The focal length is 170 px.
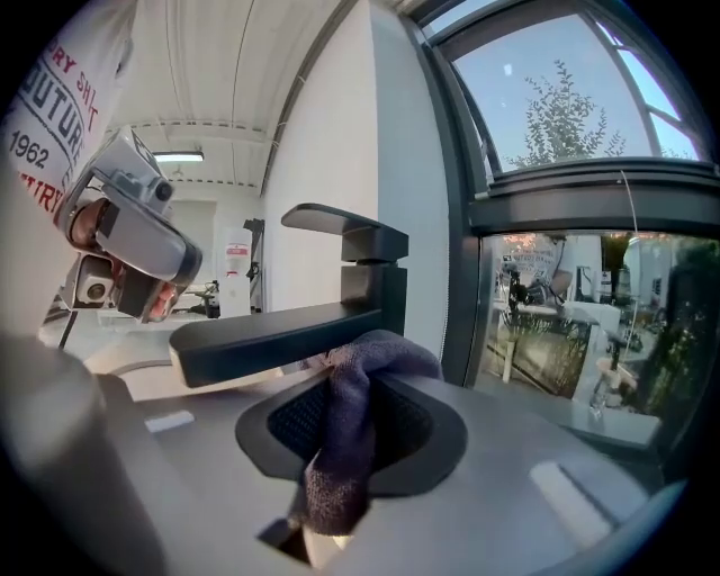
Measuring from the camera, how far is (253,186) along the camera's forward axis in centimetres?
336.4

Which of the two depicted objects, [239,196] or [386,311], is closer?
[386,311]

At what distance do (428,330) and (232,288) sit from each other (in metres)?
1.653

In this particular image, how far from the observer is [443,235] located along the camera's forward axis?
1.171 ft

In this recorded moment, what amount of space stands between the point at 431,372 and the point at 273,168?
9.344ft

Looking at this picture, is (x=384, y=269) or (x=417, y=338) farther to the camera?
(x=417, y=338)

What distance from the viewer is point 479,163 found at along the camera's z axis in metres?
0.320

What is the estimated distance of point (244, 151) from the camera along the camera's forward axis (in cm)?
208.2

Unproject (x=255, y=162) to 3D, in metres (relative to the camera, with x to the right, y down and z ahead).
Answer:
(-1.865, -2.239, 2.460)

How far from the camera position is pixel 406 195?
0.279 m

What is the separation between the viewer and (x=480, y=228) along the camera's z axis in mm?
368

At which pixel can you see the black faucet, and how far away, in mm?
(280,332), 69 mm

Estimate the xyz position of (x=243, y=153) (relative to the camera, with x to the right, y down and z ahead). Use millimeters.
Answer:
(-1925, -2212, 2130)

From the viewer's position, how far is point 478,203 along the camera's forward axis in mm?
344

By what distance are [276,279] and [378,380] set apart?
1.271m

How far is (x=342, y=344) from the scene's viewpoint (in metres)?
0.093

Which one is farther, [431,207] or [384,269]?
[431,207]

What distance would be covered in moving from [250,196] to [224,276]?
3095 mm

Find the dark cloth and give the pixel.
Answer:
(338,450)
